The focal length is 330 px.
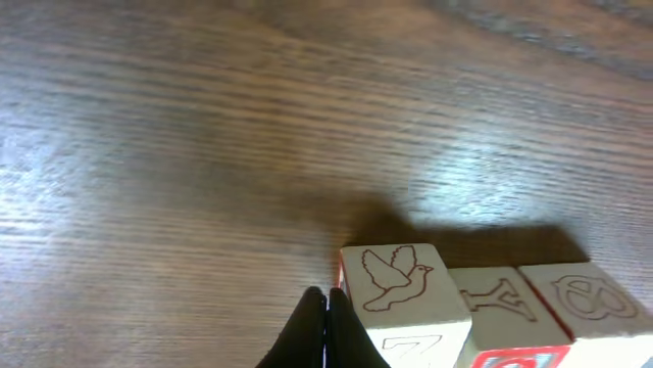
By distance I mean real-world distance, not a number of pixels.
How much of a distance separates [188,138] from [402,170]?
5.7 centimetres

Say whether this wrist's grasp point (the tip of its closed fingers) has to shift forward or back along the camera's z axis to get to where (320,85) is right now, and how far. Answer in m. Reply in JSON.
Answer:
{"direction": "back", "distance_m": 0.017}

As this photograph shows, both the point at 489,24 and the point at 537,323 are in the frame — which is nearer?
the point at 489,24

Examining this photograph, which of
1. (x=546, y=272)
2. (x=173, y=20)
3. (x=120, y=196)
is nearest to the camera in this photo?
(x=173, y=20)

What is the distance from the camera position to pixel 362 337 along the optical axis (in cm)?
6.4

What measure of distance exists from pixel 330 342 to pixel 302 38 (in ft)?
0.215

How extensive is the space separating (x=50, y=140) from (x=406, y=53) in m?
0.086

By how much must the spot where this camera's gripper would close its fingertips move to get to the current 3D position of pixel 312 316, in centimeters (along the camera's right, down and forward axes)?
(-0.2, -0.5, -2.1)

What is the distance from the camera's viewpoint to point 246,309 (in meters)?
0.116

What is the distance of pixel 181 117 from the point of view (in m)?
0.078

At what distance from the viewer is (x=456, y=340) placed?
0.089 metres

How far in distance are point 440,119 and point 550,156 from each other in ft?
0.123

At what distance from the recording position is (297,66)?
0.075 m

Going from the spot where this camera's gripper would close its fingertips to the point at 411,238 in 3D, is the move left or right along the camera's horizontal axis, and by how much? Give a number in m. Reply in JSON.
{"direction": "right", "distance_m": 0.029}

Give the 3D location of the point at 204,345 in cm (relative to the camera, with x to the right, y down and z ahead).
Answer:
(-4.5, 6.2, 12.5)

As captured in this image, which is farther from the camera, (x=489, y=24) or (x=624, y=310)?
(x=624, y=310)

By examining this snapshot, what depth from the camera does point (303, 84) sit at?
0.077 metres

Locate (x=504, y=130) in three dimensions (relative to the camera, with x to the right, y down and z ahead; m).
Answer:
(0.049, -0.014, 0.089)

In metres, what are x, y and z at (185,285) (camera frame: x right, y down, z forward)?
(-0.045, 0.034, 0.108)

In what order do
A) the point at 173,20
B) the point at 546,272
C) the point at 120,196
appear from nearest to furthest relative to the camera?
the point at 173,20, the point at 120,196, the point at 546,272

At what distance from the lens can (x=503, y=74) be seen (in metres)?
0.081

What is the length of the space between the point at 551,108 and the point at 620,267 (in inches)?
3.28

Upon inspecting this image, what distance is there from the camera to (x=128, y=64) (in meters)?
0.071

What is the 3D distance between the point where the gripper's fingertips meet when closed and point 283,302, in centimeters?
2.7

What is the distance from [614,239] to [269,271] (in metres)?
0.122

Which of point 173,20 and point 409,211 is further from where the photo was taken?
point 409,211

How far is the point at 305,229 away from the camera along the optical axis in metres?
0.100
